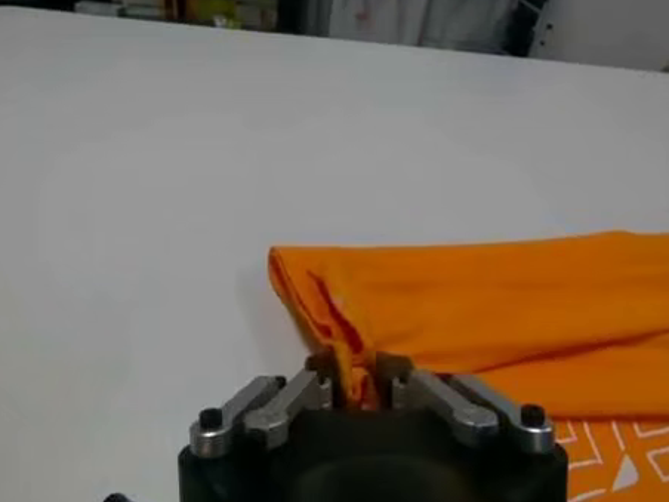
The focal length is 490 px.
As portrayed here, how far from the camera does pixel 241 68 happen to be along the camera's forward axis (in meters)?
0.490

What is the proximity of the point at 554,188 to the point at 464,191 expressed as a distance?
8.2 centimetres

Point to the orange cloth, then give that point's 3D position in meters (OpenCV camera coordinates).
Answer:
(566,313), at (0.130, 0.035, 0.272)

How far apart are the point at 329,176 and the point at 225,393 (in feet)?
0.625

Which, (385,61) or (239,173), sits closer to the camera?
(239,173)

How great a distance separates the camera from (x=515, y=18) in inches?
72.70

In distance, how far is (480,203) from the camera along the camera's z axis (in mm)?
355

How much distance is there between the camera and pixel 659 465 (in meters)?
0.232

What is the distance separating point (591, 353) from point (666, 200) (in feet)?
0.700

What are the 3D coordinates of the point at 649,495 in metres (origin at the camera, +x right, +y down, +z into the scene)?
(0.145, 0.113, 0.223)

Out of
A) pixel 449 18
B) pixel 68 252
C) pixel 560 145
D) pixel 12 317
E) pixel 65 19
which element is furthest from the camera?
pixel 449 18

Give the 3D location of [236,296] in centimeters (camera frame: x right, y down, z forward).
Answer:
(-5.1, 2.4, 25.3)

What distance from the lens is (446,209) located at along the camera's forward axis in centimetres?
34.2

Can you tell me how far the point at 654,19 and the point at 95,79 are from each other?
2.317 meters

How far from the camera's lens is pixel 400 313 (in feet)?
0.859

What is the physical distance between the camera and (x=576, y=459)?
9.07 inches

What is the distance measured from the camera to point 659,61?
2.099 m

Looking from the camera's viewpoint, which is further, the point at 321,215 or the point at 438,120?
the point at 438,120
